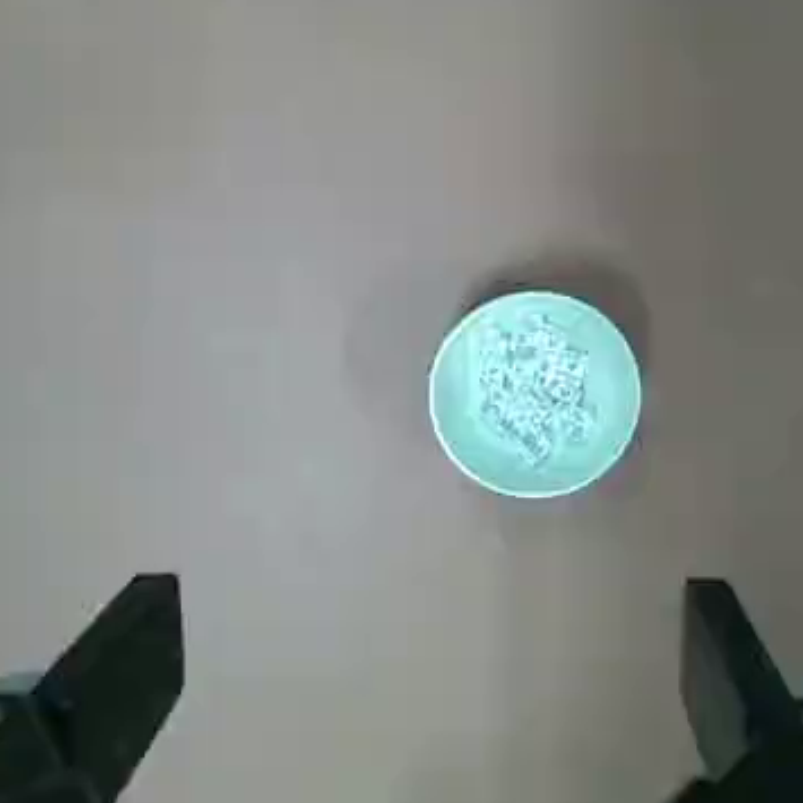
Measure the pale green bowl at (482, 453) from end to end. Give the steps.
Real span ≈ 13.6 cm
Edges: (430, 394), (641, 394)
Span in the image = 641 − 430 = 211 px
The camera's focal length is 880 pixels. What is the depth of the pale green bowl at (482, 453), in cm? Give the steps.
Distance from the camera = focal length × real span ÷ span in the image = 880 × 13.6 ÷ 211 = 56.7 cm
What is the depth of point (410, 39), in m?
0.580
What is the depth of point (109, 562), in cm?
62.7
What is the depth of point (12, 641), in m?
0.634
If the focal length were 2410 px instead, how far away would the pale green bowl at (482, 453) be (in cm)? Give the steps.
Distance from the camera = focal length × real span ÷ span in the image = 2410 × 13.6 ÷ 211 = 155.3 cm
